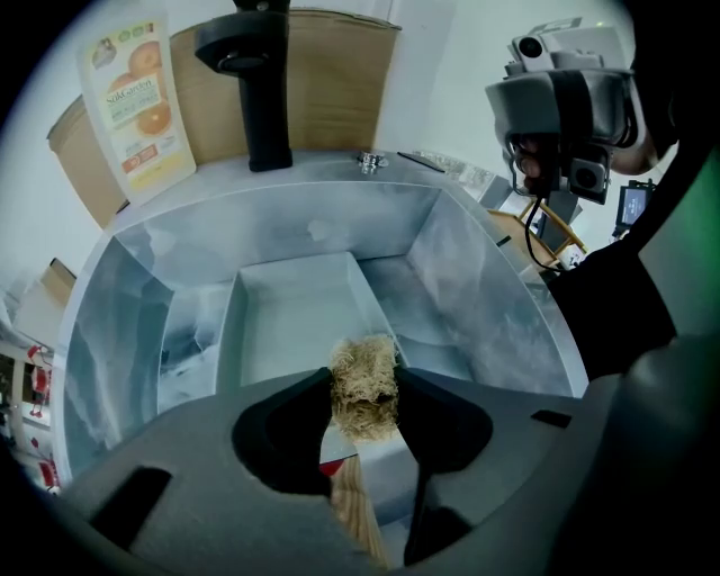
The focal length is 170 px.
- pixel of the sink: (478,282)
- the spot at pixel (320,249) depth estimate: 225 mm
